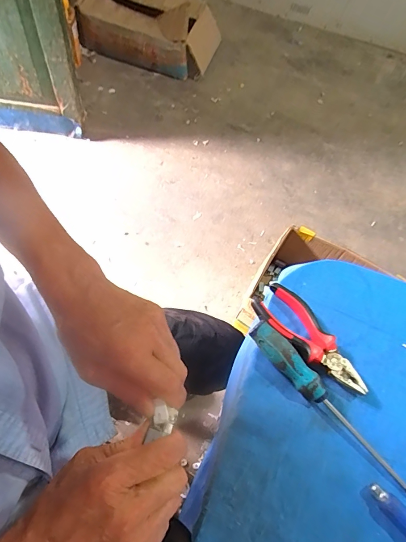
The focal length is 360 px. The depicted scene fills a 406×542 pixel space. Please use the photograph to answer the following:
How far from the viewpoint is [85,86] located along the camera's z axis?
4.952 ft

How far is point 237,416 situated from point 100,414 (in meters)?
0.208

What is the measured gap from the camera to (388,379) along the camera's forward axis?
42.0 centimetres

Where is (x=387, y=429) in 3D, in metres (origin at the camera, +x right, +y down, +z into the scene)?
(0.203, 0.178, 0.388)

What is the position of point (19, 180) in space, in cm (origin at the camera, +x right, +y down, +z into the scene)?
(-18.0, -8.6, 34.9)

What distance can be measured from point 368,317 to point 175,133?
1.256 meters

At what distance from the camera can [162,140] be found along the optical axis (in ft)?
4.863

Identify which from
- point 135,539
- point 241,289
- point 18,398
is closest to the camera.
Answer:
point 135,539

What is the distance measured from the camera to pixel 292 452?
36.1 cm

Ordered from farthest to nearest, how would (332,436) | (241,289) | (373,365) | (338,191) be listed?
(338,191)
(241,289)
(373,365)
(332,436)

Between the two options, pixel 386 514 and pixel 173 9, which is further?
pixel 173 9

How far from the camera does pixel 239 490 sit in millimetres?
336

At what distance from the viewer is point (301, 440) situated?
1.209 ft

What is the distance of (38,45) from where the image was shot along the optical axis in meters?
1.109

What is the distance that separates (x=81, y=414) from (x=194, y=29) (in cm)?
157.9

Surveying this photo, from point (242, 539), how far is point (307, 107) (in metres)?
1.662

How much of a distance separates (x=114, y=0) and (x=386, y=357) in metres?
1.760

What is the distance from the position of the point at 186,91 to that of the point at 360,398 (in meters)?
1.526

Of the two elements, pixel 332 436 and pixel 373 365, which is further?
pixel 373 365

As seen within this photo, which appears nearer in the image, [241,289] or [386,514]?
[386,514]

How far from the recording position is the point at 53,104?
1.283m

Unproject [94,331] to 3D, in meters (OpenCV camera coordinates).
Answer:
(-0.087, 0.050, 0.273)

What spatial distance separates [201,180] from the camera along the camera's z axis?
4.486ft
